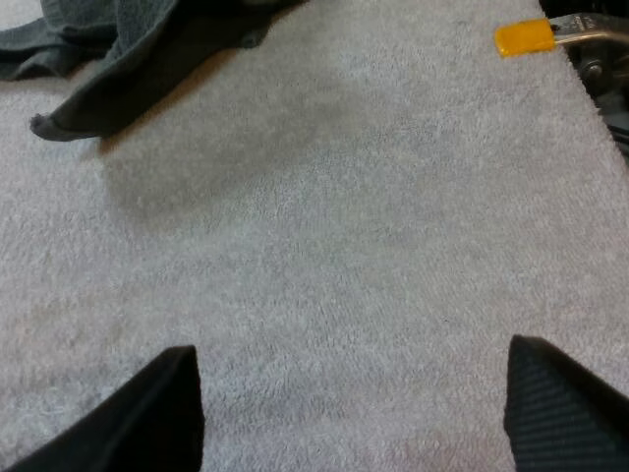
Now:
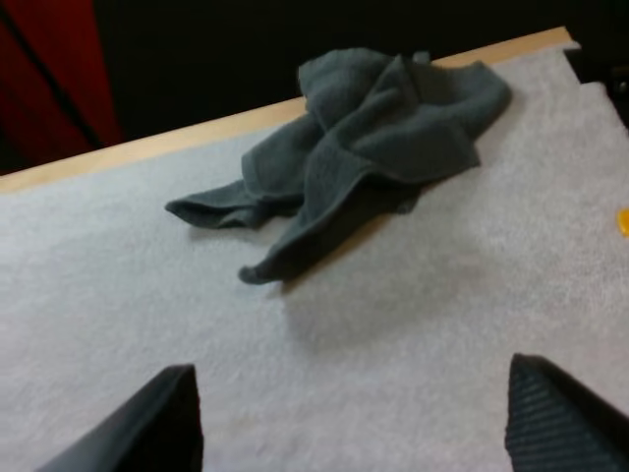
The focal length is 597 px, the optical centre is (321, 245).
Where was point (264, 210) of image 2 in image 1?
[75, 51]
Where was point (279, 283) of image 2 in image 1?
[96, 140]
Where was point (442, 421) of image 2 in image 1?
[296, 283]
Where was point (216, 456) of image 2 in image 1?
[17, 354]
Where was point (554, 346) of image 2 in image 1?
[424, 186]
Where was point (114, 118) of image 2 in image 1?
out of view
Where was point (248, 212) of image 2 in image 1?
[51, 54]
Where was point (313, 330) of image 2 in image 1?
[140, 194]
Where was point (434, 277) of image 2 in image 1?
[288, 120]
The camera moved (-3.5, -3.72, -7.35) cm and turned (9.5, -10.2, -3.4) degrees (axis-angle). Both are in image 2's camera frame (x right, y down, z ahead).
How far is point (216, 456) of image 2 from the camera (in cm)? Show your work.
In image 1: (17, 354)
Lens distortion: small
Corrected for the turn = (17, 354) rotated by (-9.5, 10.2, 3.4) degrees = (123, 434)
Parallax in x = 123 - 216 = -93 px
Pixels from centre = 123 - 321 = -198 px
Depth = (focal length × move right - pixels from centre × move ahead) / parallax = (597 × (-3.5) - (-198) × (-7.35)) / (-93) = (-2089.5 - 1455.3) / (-93) = -3544.8 / (-93) = 38.1 cm
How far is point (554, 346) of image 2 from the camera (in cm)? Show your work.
In image 1: (424, 186)
Lens distortion: small
Corrected for the turn = (424, 186) rotated by (-9.5, 10.2, 3.4) degrees = (539, 295)
Parallax in y = 295 - 346 = -51 px
Pixels from centre = 295 - 245 = 50 px
Depth = (focal length × move down - pixels from centre × move ahead) / parallax = (597 × (-3.72) - 50 × (-7.35)) / (-51) = (-2220.84 - (-367.5)) / (-51) = -1853.34 / (-51) = 36.3 cm
